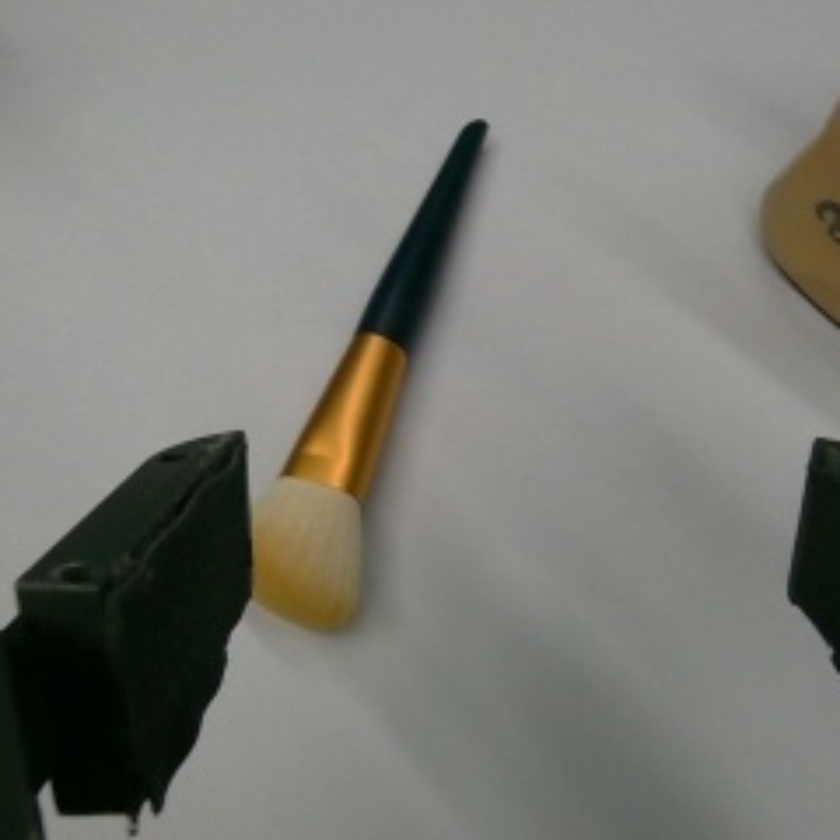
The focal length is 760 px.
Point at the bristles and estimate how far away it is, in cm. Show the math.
Location: (306, 558)
Opposite edges: (308, 481), (308, 628)
Span in the image = 628 - 481 = 147 px
Actual span: about 3.5 cm
Depth = focal length * actual span / span in the image = 760 * 3.5 / 147 = 18.1 cm
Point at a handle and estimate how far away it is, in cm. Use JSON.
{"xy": [421, 236], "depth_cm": 23.2}
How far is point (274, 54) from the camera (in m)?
0.293
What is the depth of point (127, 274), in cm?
24.5
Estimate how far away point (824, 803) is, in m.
0.161
